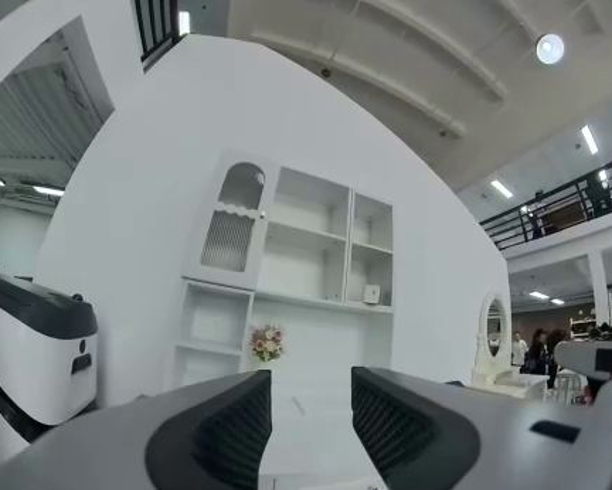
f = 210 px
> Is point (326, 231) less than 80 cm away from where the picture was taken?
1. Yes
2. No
2
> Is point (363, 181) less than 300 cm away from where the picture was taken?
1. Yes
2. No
1
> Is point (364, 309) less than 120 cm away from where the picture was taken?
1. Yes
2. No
1
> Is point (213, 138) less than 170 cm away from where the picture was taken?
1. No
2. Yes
2
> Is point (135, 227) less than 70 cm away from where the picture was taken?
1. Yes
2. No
2
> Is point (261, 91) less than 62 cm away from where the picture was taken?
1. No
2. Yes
1
